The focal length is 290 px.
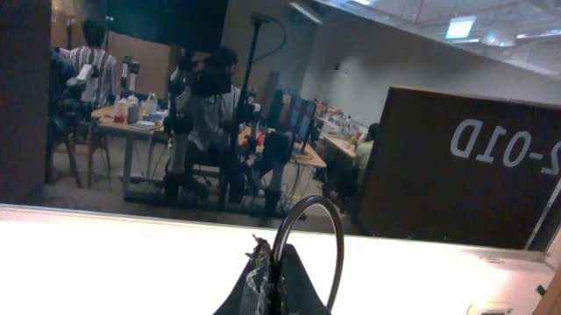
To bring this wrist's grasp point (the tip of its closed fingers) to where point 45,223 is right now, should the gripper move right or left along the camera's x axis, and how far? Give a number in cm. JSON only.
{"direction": "left", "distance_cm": 40.7}

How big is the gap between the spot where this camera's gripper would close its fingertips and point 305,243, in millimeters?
486

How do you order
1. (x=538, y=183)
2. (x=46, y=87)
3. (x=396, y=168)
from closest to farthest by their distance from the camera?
1. (x=46, y=87)
2. (x=396, y=168)
3. (x=538, y=183)

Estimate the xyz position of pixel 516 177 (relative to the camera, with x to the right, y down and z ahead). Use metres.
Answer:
(0.618, 0.050, 0.739)

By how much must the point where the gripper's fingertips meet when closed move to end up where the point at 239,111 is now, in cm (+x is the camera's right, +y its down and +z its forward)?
(-9.5, -14.1, 56.3)

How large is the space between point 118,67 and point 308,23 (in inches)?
16.35

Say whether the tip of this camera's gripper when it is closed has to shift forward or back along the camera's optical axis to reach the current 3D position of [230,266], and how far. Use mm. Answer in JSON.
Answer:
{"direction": "forward", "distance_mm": 456}

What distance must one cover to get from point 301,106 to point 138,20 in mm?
387

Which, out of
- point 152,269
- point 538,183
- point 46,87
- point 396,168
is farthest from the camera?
point 538,183

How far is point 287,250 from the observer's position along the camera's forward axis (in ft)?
0.282

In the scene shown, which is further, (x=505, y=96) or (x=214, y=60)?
(x=505, y=96)

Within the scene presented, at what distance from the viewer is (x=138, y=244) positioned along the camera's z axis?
0.505m

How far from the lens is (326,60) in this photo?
0.662 metres

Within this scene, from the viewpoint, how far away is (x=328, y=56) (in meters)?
0.661

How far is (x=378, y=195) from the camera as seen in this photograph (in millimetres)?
709

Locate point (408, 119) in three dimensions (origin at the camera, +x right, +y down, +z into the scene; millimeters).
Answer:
(305, -93, 678)

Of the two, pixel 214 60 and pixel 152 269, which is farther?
pixel 214 60

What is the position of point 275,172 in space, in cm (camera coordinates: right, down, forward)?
(-1.4, 3.7, 71.1)

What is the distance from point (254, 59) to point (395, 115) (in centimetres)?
35.6

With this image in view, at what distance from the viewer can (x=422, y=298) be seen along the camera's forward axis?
2.238 ft

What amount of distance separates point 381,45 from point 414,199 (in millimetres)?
386

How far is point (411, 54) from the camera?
0.692 metres

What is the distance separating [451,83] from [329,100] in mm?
331

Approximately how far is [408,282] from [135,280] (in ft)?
1.908

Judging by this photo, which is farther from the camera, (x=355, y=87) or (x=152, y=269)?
(x=355, y=87)

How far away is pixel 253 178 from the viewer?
0.705m

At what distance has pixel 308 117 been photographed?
2.264ft
